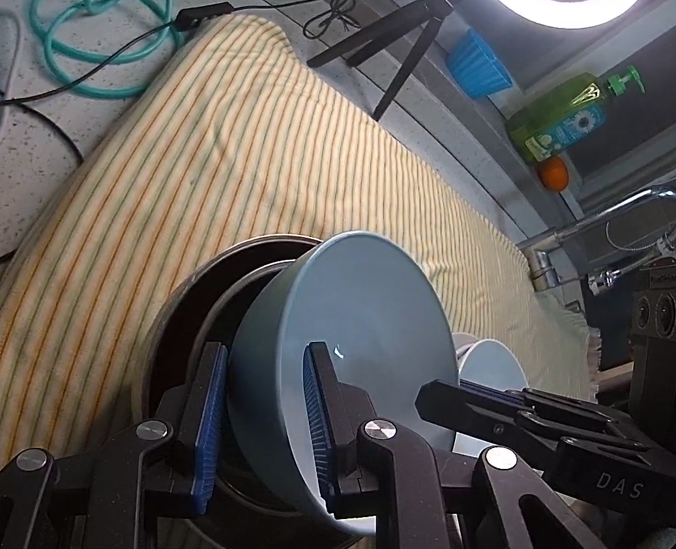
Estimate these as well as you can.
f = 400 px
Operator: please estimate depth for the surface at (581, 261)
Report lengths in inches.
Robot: about 31.1 inches
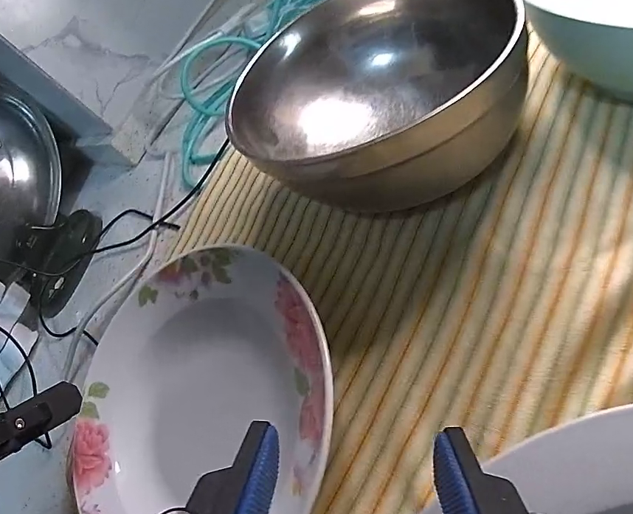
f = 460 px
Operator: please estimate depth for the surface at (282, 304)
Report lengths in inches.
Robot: about 7.1 inches
